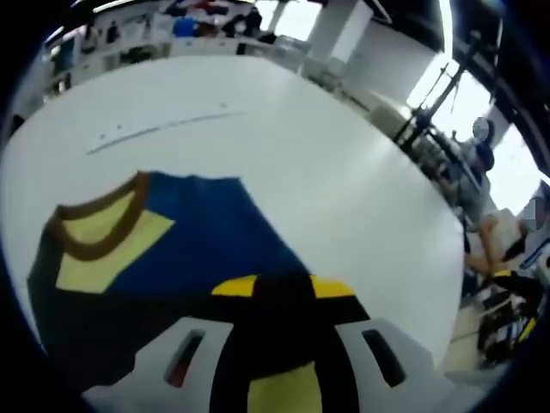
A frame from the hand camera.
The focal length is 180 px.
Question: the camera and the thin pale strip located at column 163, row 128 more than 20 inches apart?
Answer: No

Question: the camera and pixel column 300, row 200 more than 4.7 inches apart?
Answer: Yes

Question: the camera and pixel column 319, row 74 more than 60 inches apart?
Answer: Yes

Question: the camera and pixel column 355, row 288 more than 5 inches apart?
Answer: Yes

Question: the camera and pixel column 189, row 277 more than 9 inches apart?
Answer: No

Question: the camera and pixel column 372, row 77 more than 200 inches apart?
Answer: No

